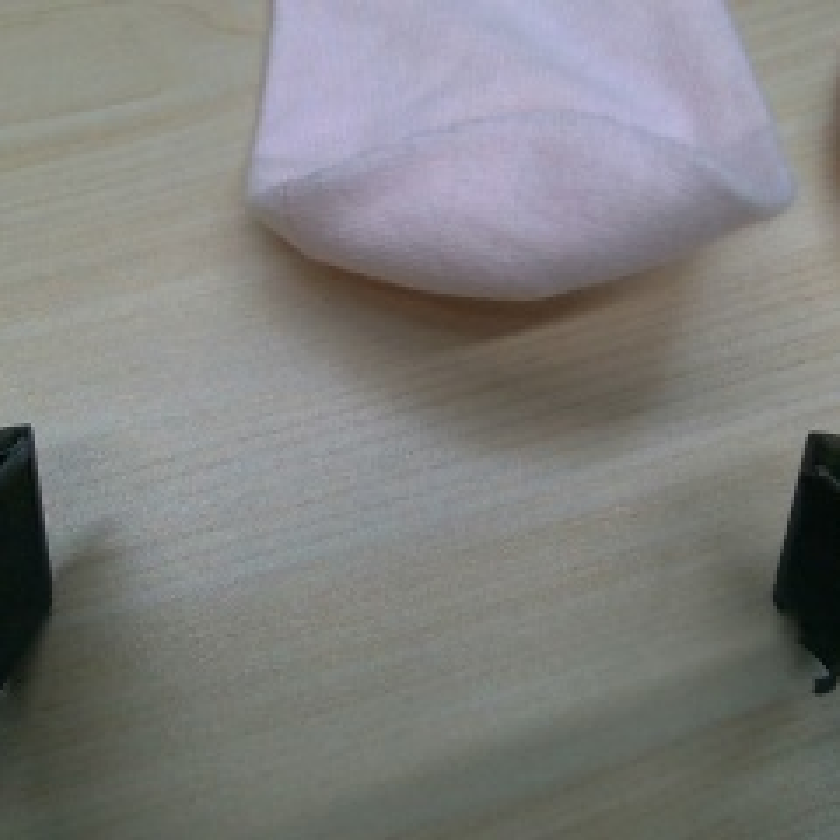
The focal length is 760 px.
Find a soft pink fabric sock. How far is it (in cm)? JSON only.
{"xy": [516, 148], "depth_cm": 9.3}
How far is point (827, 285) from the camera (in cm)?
11.7
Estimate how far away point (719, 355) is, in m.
0.112
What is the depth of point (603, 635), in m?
0.095
